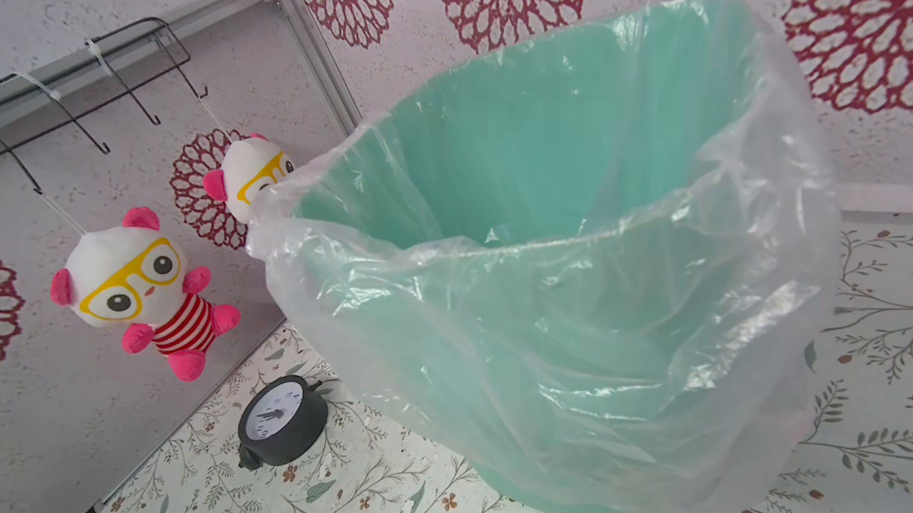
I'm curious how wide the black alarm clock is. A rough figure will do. 98 mm
